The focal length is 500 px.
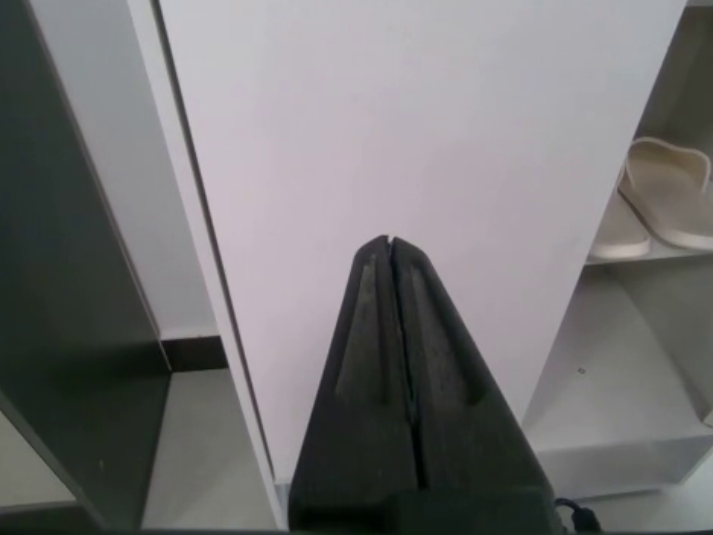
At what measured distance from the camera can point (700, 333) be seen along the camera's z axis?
0.557m

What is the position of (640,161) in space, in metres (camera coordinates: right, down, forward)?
(0.283, -0.106, 0.508)

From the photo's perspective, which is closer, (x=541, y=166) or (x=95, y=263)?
(x=541, y=166)

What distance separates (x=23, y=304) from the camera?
39.7cm

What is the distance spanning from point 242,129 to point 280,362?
0.183 metres

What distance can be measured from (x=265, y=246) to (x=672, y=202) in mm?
391

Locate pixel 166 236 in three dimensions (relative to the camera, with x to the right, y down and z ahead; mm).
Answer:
(-234, -38, 613)

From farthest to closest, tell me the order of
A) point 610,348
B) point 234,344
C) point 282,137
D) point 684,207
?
point 610,348
point 684,207
point 234,344
point 282,137

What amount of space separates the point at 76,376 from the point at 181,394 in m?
0.273

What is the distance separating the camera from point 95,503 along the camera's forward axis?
492 mm

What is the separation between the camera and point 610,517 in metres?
0.617

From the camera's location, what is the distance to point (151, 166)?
0.549 m

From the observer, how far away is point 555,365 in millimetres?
602

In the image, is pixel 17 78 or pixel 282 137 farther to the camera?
pixel 17 78

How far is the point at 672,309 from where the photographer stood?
1.975ft

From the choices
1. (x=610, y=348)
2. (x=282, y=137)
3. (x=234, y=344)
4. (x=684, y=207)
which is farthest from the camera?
(x=610, y=348)

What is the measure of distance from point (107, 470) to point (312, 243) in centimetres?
40.1

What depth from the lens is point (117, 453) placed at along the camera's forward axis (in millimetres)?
552

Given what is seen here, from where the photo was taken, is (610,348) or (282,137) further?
(610,348)

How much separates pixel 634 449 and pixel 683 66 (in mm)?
423

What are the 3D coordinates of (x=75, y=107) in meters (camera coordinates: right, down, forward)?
(-0.282, -0.160, 0.499)

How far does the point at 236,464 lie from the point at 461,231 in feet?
1.664

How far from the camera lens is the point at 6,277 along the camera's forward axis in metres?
0.380
